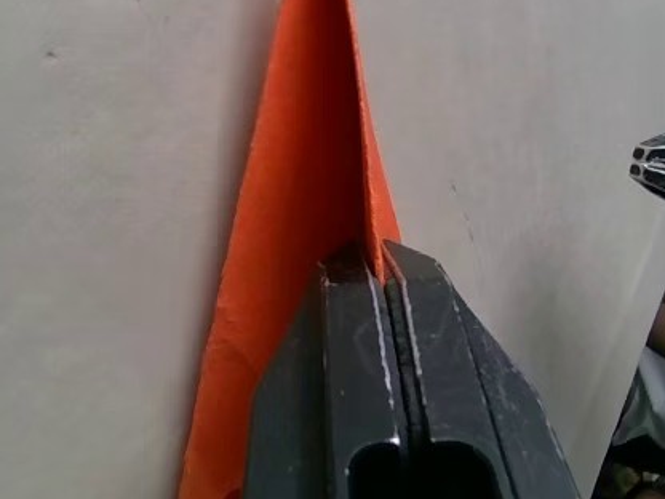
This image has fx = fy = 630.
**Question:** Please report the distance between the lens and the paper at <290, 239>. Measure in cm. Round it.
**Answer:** The camera is 9cm from the paper at <290, 239>.

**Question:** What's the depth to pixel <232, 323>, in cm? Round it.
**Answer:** 9cm from the camera.

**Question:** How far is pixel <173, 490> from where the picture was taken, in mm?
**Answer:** Roughly 92mm from the viewpoint.

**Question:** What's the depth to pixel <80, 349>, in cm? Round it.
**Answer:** 8cm or so.

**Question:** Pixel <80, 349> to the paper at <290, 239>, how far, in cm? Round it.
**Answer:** Straight line: 3cm.

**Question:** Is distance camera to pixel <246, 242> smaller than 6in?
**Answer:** yes

